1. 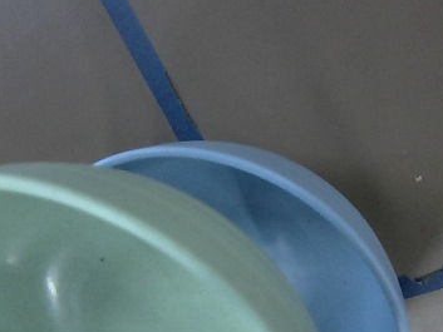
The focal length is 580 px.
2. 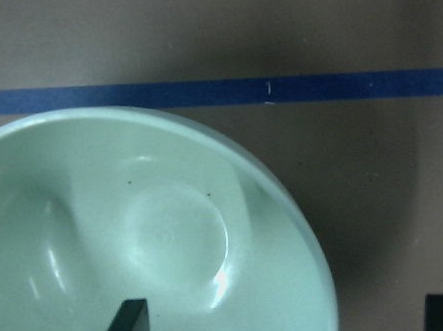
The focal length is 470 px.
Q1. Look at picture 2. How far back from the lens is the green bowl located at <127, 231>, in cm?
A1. 19.8

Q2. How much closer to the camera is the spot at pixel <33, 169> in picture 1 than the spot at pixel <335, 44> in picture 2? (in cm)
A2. 2.8

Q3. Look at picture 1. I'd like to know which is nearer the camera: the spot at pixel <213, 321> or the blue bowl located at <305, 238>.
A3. spot at pixel <213, 321>

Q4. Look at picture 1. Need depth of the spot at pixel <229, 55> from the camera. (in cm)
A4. 21.7

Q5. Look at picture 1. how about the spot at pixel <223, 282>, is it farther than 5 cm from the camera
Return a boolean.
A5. True

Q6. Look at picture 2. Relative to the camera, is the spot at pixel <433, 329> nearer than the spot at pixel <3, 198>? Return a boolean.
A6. True

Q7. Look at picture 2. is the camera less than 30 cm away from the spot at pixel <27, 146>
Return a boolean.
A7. True

